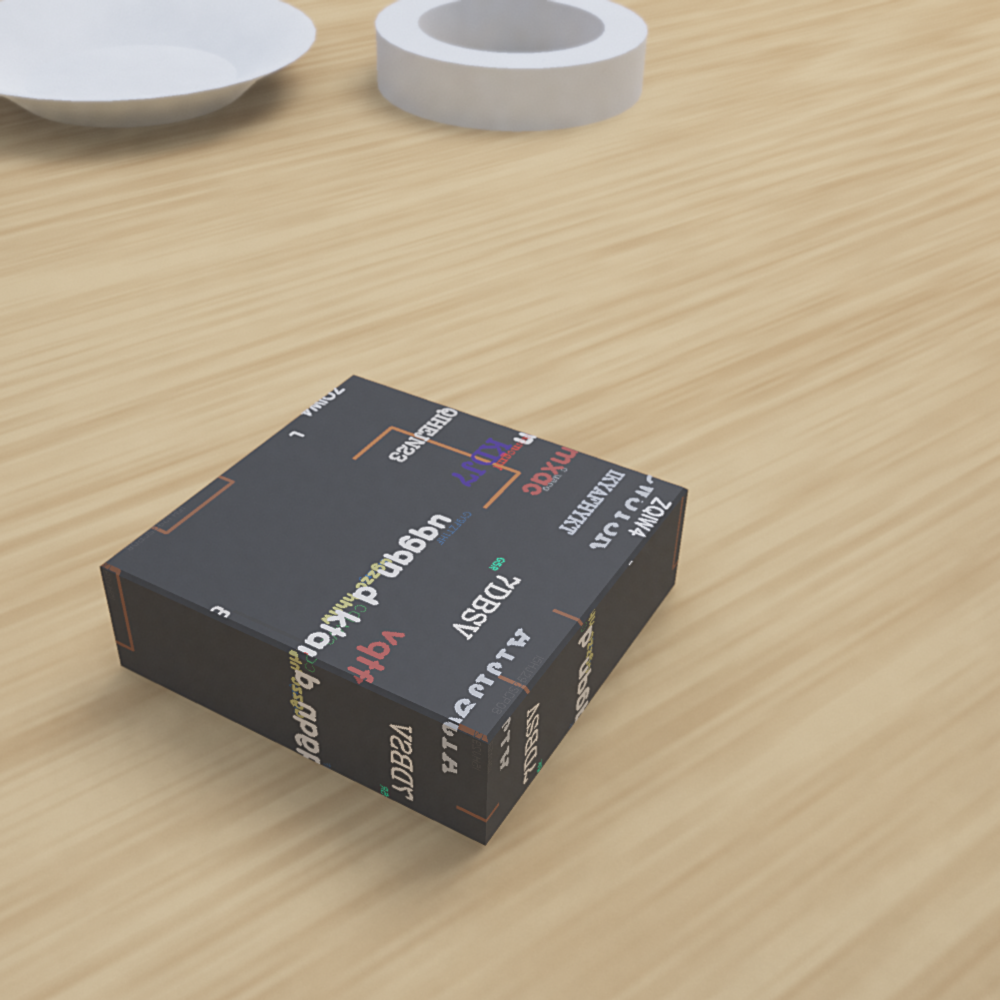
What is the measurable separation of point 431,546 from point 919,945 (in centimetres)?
10.7

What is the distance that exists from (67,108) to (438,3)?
0.541 feet

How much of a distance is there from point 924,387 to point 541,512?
0.474 ft

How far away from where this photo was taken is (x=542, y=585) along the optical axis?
22.9 cm

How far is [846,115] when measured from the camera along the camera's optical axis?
0.504 meters

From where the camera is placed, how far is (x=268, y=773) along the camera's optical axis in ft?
0.745

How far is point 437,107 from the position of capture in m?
0.484

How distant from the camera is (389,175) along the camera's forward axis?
17.50 inches

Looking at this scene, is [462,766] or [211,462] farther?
[211,462]

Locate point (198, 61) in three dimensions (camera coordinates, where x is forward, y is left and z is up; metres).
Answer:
(0.525, 0.125, 0.182)

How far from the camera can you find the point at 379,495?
0.818ft

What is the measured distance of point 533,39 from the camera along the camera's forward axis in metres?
0.550

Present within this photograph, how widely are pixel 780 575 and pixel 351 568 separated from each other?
9.8 centimetres

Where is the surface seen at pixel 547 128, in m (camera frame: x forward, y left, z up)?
(0.482, -0.018, 0.142)

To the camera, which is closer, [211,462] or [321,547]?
[321,547]

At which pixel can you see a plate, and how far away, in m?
[141, 56], 0.528 m

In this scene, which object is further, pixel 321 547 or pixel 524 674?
pixel 321 547

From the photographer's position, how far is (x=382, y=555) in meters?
0.235
